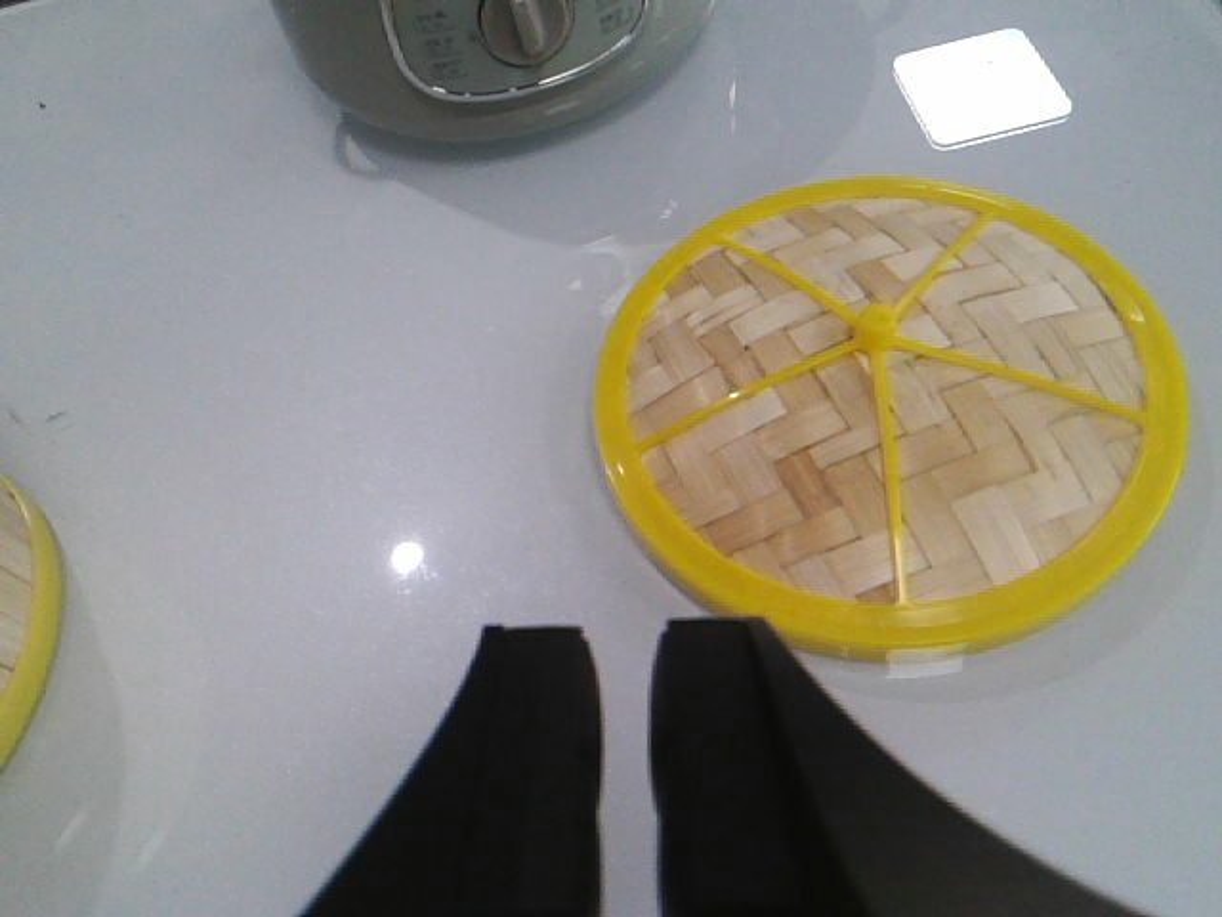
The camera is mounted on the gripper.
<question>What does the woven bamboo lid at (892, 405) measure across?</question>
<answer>21.5cm</answer>
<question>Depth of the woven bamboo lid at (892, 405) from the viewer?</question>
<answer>34.0cm</answer>
